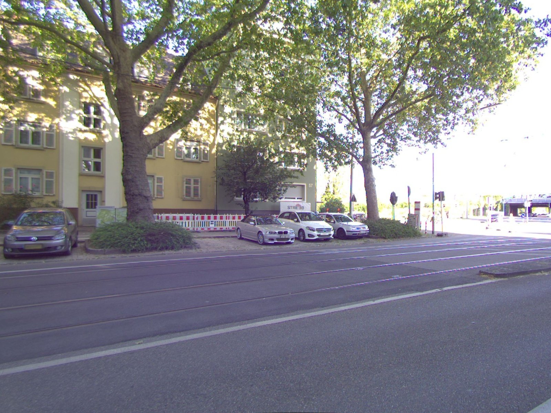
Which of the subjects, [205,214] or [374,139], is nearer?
[205,214]

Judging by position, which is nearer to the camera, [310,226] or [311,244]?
[311,244]

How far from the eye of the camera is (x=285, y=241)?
16.7 metres

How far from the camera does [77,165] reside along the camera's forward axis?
2377 centimetres

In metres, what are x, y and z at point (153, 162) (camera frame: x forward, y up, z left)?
(26.21, 3.14, 9.13)

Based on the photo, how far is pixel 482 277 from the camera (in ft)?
22.6

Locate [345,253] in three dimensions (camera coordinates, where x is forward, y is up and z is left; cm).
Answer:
(1094, -148, -230)

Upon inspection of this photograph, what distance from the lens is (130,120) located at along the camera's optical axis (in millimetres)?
14484

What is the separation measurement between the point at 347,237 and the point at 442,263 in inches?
383

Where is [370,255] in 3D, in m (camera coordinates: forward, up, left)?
(10.41, -1.48, -2.99)

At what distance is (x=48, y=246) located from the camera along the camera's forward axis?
37.7 ft

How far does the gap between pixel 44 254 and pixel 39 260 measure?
1606 mm

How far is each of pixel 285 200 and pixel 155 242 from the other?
17.7 meters

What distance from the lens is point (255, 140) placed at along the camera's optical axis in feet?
97.9

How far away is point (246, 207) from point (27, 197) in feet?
45.5

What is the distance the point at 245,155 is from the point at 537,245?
684 inches

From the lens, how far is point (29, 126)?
22884mm

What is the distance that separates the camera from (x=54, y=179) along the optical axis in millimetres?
23336

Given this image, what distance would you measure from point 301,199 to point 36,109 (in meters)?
20.7

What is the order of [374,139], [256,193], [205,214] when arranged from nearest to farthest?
[205,214] < [374,139] < [256,193]

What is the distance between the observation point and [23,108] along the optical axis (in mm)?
22585

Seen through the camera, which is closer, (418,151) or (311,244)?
(311,244)

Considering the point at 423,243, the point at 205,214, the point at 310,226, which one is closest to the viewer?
the point at 423,243
